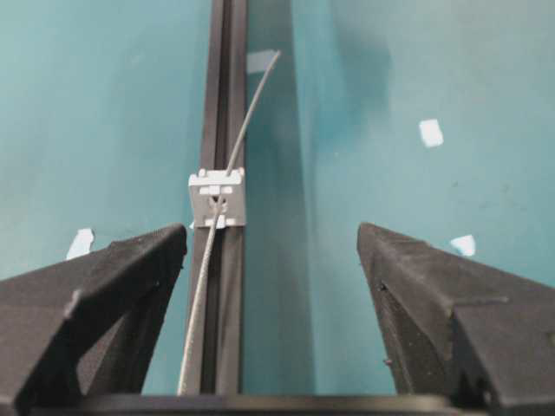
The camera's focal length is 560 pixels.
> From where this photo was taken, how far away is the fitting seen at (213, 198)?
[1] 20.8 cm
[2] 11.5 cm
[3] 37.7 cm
[1]
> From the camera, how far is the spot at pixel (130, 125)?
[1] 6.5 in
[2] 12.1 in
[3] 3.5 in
[2]
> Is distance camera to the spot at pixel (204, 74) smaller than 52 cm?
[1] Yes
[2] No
[1]
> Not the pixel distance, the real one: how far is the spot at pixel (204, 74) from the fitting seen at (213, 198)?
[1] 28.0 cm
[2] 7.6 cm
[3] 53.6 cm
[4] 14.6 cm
[4]
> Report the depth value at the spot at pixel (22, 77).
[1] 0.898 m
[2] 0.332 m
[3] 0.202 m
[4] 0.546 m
[2]
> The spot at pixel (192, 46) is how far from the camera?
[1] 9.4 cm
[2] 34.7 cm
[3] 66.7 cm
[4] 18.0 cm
[2]
